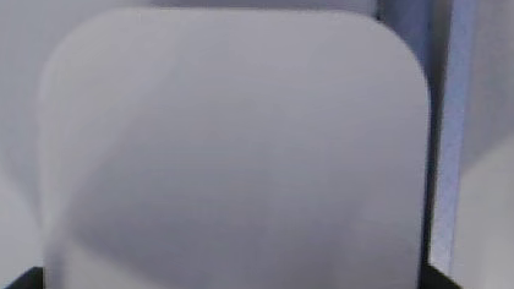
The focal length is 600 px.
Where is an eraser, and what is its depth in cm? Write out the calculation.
Pixel: (229, 186)
Edge pixels: (45, 249), (420, 249)
Apparent size = 420 - 45 = 375 px
Real size ≈ 6.2 cm
Distance = focal length * real size / apparent size = 600 * 6.2 / 375 = 9.9 cm
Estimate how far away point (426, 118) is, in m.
0.097
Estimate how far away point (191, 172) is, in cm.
9.7
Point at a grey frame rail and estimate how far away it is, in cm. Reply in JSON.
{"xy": [458, 88], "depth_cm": 12.7}
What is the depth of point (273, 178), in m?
0.098
